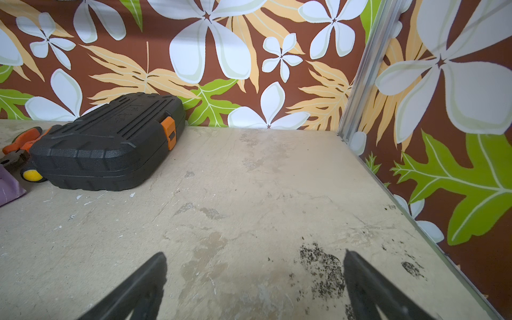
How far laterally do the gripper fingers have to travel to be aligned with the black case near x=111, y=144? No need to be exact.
left by 20 centimetres
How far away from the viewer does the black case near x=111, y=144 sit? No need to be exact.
around 25 centimetres
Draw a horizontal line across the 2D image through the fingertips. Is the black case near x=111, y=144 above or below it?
above
